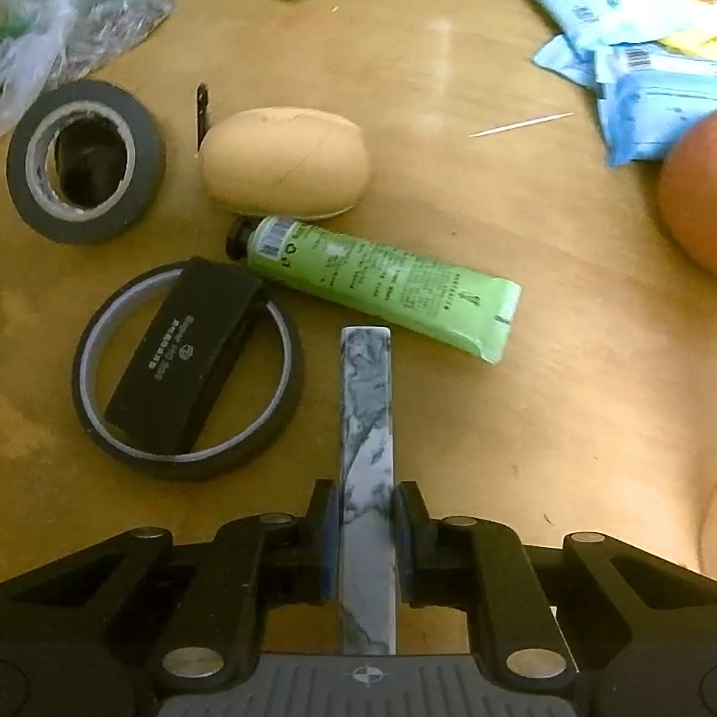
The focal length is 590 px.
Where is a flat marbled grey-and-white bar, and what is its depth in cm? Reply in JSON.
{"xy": [367, 406], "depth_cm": 14.5}
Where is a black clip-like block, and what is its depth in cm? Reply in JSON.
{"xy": [182, 351], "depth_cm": 19.4}
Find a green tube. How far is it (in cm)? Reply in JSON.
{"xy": [381, 285], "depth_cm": 20.8}
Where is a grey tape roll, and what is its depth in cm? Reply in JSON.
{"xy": [86, 161], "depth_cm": 23.2}
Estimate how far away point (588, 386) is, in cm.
20.6
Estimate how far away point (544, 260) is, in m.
0.23
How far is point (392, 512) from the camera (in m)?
0.13
